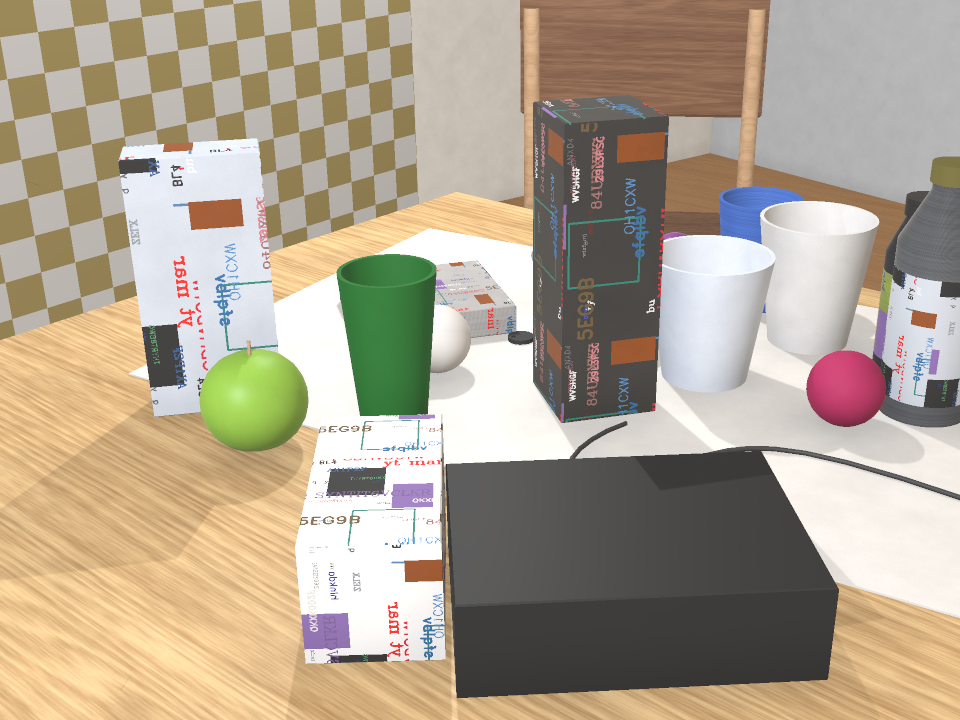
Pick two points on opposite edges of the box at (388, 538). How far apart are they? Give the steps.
True size: about 7.2 cm
Endpoints: (296, 541), (445, 537)
Size in the image = sqrt((445 - 296)^2 + (541 - 537)^2) = 149 px
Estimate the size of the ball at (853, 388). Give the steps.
True size: about 5.1 cm
Endpoints: (806, 388), (885, 388)
Size in the image = 885 - 806 = 79 px
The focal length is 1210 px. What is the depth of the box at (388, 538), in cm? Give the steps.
Depth = focal length * true size / size in the image = 1210 * 7.2 / 149 = 58.5 cm
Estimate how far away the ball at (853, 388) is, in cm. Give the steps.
Depth = focal length * true size / size in the image = 1210 * 5.1 / 79 = 78.1 cm
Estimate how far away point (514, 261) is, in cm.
115.4
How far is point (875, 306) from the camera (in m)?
1.036
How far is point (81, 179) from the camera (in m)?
1.101
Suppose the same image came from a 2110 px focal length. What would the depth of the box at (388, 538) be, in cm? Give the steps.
Depth = focal length * true size / size in the image = 2110 * 7.2 / 149 = 102.0 cm
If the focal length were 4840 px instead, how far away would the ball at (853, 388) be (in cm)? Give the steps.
Depth = focal length * true size / size in the image = 4840 * 5.1 / 79 = 312.5 cm
